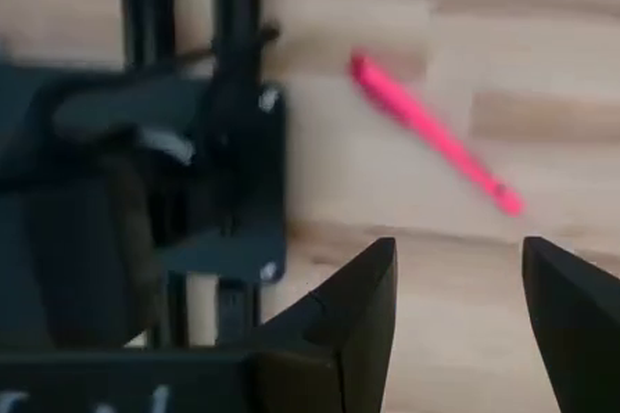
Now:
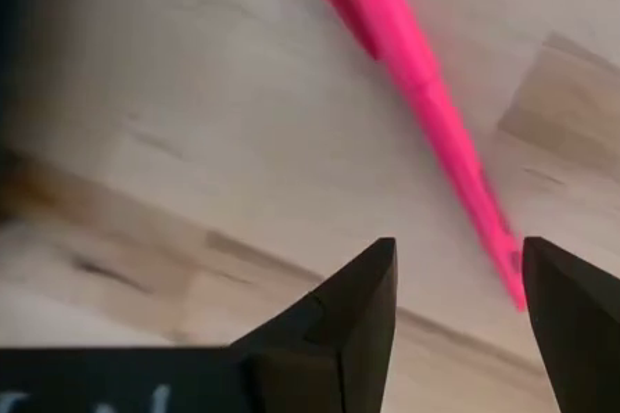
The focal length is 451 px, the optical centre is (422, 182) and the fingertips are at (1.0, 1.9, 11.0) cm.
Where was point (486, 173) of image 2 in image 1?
[473, 157]
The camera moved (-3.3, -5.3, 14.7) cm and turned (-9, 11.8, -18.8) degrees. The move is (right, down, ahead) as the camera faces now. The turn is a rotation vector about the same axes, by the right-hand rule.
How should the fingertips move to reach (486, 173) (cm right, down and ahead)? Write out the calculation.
Match in image 1: (473, 157)
Lens distortion: small
Without the rotation = (473, 157) rotated by (9, -11.8, 18.8) degrees = (399, 89)
Disparity in x = 399 - 486 = -87 px
Pixels from centre = 399 - 422 = -23 px
Depth = (focal length × move right - pixels from centre × move ahead) / disparity = (451 × (-3.3) - (-23) × 14.7) / (-87) = (-1488.3 - (-338.1)) / (-87) = -1150.2 / (-87) = 13.2 cm
Right of the camera = (x - centre x) × depth / focal length = (486 - 422) × 13.2 / 451 = 1.9 cm
Down from the camera = (y - centre y) × depth / focal length = (173 - 182) × 13.2 / 451 = -0.3 cm
Offset = (right, down, depth) - fingertips = (1.9, -0.3, 13.2) - (1.0, 1.9, 11.0) = (0.9, -2.2, 2.2) cm
Would closing now pinch that exact spot? no
